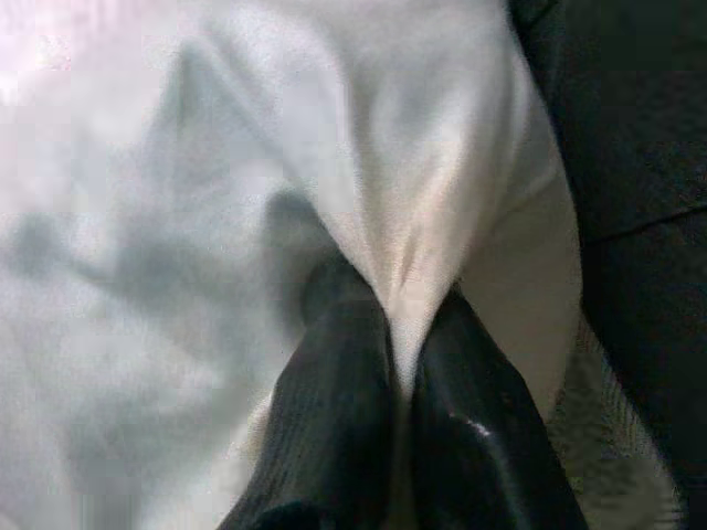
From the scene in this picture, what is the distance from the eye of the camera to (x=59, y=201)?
10.4 centimetres

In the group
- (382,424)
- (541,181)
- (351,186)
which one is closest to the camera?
(382,424)

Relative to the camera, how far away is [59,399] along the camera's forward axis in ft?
0.324

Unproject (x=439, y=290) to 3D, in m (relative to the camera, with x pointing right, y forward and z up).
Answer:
(0.013, 0.071, -0.005)

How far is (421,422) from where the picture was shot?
0.065m

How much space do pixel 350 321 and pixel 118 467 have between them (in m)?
0.067

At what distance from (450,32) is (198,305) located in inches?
3.26

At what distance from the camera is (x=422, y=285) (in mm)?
72

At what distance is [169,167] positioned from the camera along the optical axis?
9.8 centimetres

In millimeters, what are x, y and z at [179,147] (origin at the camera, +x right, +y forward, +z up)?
(-38, 98, 25)

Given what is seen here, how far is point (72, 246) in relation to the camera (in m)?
0.102

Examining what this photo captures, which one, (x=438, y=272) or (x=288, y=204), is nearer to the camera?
(x=438, y=272)

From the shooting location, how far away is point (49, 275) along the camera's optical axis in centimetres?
10.4

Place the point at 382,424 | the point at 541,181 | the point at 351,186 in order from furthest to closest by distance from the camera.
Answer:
the point at 541,181, the point at 351,186, the point at 382,424

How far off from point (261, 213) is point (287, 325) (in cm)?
2.4

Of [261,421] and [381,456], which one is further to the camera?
[261,421]

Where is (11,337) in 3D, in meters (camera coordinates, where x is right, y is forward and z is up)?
(-0.080, 0.104, -0.018)

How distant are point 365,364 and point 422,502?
2.3cm

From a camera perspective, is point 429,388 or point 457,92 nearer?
point 429,388

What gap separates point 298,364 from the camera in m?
0.066

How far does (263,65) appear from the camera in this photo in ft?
0.306
